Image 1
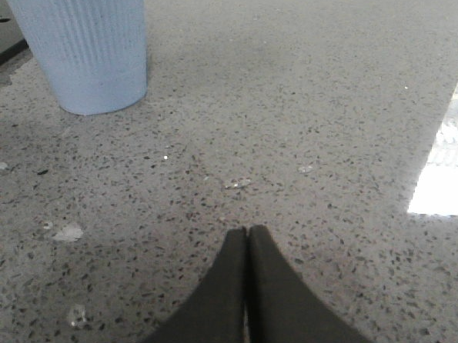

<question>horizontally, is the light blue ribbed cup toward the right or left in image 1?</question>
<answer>Left</answer>
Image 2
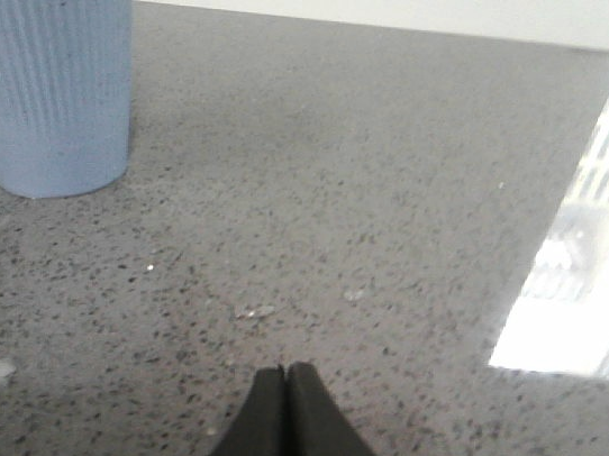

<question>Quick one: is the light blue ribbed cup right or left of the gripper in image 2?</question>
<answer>Left</answer>
